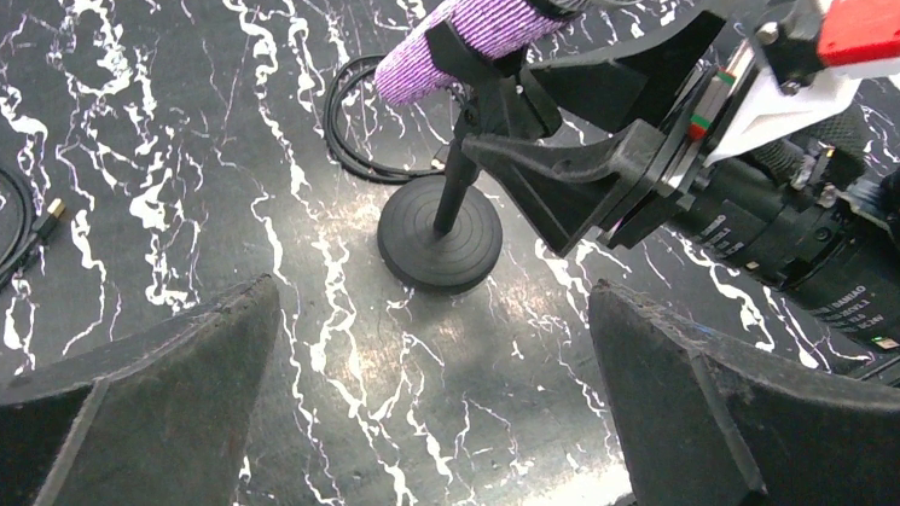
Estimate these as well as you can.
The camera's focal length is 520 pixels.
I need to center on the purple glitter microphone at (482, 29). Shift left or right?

right

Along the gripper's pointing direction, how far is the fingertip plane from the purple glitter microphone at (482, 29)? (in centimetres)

13.5 centimetres

